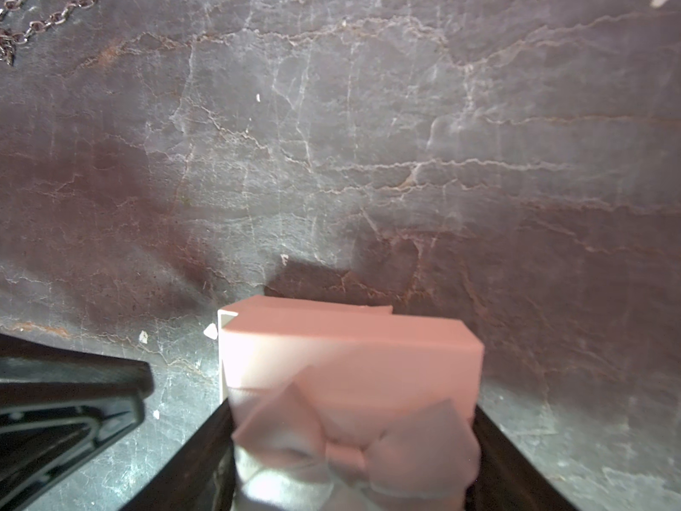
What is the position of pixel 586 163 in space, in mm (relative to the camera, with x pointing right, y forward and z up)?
(99, 114, 34)

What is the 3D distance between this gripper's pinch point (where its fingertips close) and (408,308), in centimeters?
5.5

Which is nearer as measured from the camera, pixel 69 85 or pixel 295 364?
pixel 295 364

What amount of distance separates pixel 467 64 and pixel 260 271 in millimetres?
133

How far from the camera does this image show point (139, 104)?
0.169 m

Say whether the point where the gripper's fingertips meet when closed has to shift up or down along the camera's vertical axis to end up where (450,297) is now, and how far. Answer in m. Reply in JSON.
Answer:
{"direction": "up", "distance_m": 0.031}

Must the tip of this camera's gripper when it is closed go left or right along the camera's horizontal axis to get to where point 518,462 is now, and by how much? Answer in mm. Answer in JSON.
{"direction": "right", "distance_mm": 42}

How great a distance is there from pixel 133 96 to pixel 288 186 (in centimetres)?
11.4

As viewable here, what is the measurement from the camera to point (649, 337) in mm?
111

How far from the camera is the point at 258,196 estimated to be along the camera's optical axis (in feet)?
0.498

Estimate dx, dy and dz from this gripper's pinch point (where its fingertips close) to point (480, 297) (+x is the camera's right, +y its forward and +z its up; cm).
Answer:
(6.0, 3.0, 3.2)

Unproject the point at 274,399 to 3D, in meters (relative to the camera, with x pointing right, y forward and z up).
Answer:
(-0.018, 0.077, -0.036)

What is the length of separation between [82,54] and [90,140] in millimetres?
50

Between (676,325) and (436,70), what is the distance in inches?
5.29

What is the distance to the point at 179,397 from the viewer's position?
0.557ft

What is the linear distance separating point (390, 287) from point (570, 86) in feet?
0.350

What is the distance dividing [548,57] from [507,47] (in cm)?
1.6

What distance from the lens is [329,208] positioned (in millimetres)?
142

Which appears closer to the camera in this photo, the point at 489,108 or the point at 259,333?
the point at 259,333

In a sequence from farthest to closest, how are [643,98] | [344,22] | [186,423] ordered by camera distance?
1. [186,423]
2. [344,22]
3. [643,98]

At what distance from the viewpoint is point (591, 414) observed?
0.385ft

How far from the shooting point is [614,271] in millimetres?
113

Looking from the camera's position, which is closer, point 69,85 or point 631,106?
point 631,106

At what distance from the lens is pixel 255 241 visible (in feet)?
0.503

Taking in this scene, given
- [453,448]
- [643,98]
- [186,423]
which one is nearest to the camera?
[453,448]

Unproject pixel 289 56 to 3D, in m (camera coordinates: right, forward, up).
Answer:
(-0.026, 0.144, 0.094)

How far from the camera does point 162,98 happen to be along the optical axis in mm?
164
